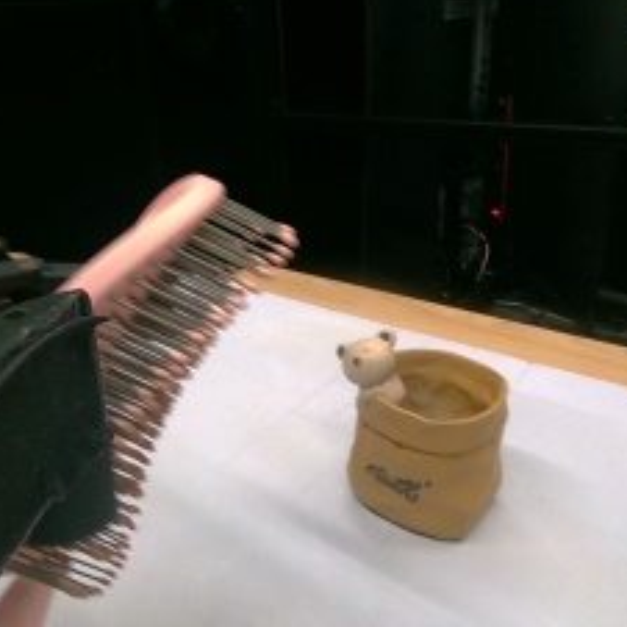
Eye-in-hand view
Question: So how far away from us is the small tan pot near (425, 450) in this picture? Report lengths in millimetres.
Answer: 294 millimetres.

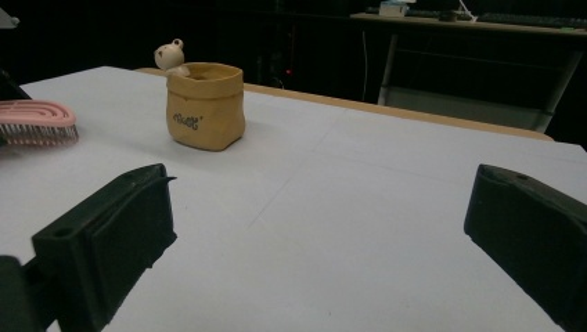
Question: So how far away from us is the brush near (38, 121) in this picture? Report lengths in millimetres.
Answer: 296 millimetres.

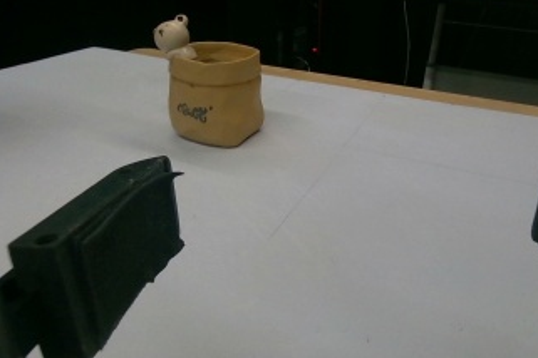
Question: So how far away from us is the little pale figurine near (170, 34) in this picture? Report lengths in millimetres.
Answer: 291 millimetres.

